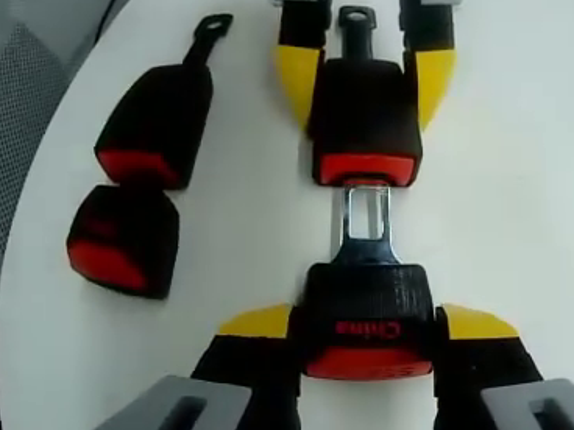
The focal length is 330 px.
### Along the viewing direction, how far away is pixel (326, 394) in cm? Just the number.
12.5

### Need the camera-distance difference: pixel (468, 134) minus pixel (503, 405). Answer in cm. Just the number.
12.3

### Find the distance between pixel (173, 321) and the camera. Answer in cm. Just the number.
14.3

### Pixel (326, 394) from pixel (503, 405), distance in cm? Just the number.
8.7

